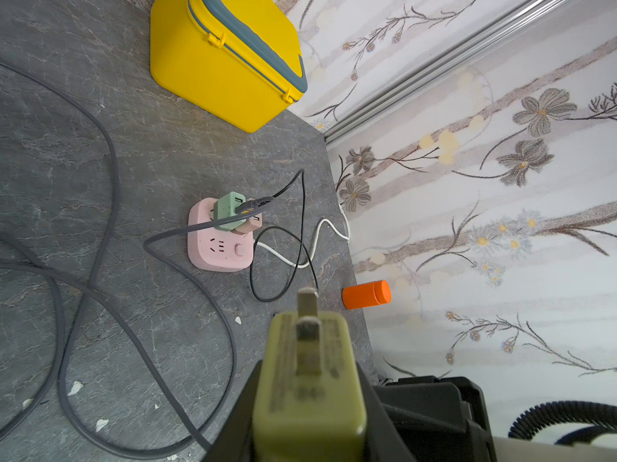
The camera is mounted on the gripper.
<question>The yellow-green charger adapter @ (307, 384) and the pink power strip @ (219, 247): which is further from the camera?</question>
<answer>The pink power strip is the farther one.</answer>
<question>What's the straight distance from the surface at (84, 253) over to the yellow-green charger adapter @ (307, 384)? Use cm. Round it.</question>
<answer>Roughly 31 centimetres.</answer>
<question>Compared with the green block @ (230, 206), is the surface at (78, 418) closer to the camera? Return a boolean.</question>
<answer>True</answer>
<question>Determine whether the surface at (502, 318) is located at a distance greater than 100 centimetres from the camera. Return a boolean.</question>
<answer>False</answer>
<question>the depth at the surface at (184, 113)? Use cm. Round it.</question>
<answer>42 centimetres.</answer>
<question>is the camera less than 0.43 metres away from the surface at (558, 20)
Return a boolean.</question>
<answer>False</answer>
